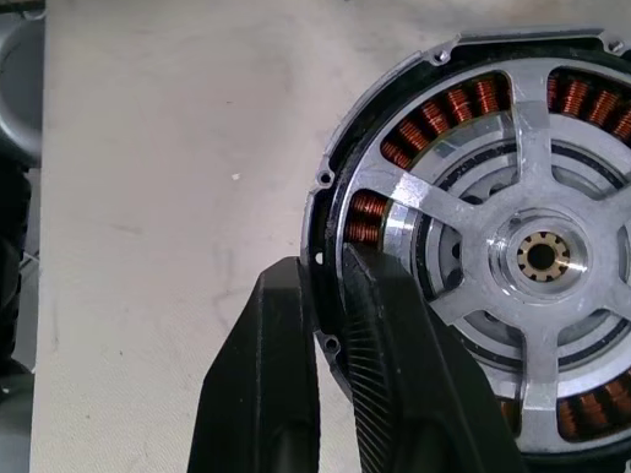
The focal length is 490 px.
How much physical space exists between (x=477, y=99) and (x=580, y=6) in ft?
0.227

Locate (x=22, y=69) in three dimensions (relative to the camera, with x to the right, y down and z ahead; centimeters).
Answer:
(-17.3, -9.9, 27.1)

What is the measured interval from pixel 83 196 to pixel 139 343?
5.2 centimetres

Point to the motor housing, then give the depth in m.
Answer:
(457, 104), 0.094 m

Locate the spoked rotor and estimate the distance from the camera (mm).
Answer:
(531,153), 90 mm

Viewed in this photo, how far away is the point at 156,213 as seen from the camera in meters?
0.151

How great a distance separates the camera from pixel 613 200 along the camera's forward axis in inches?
3.54

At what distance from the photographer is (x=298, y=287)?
0.077 meters

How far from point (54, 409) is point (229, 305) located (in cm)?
7.2

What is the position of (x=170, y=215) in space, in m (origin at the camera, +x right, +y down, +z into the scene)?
(-0.046, -0.007, 0.150)

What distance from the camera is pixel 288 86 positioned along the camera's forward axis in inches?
5.72

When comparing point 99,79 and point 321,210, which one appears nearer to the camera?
point 321,210

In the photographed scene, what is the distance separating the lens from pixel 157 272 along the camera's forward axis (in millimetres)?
151

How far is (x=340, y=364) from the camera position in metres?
0.095

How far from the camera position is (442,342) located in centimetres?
6.8

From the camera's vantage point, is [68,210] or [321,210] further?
[68,210]

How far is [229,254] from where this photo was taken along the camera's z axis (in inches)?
5.83
